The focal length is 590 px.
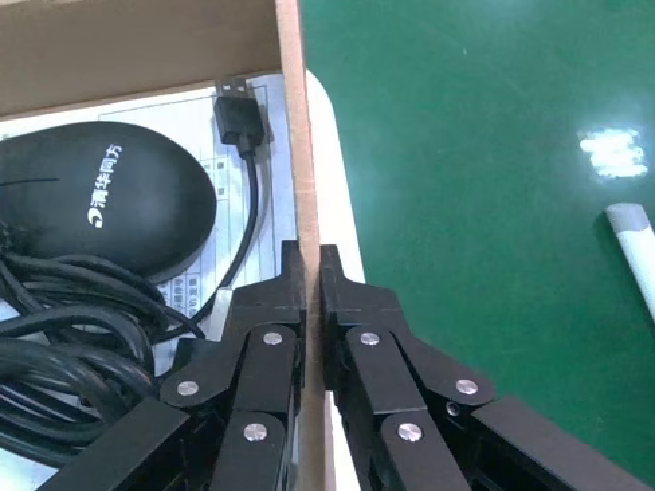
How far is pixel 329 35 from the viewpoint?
1.07m

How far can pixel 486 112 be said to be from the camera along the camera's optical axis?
1035 millimetres

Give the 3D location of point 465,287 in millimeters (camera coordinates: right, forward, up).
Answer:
(209, 921, -66)

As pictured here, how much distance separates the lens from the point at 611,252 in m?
0.96

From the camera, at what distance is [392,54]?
1062 mm

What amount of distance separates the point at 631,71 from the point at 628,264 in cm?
36.5

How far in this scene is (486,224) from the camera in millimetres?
960

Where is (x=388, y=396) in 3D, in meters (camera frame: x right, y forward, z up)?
(0.010, 0.097, -0.025)

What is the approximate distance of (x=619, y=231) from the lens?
3.197 feet

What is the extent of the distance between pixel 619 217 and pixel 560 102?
225 mm

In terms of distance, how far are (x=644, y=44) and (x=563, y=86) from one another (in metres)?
0.18

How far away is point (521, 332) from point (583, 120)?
0.40 metres

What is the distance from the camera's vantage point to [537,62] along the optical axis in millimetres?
1078

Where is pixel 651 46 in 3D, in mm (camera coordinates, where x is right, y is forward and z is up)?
(579, 1104, 358)

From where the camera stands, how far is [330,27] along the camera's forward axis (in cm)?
107.4

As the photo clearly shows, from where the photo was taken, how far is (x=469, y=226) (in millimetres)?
958

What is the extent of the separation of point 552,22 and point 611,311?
21.34 inches

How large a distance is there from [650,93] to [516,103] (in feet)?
0.79
